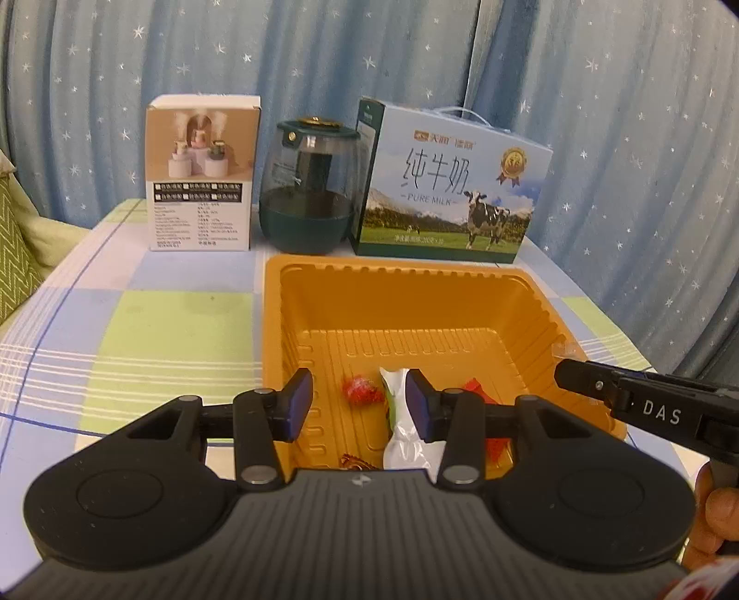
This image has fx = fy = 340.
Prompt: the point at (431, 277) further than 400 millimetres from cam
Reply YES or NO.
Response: NO

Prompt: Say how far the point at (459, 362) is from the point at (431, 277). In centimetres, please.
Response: 8.8 centimetres

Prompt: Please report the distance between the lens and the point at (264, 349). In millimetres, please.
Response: 211 millimetres

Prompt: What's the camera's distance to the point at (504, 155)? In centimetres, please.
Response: 42.4 centimetres

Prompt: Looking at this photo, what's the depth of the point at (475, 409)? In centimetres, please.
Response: 8.9 centimetres

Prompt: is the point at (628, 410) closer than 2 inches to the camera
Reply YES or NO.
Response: NO

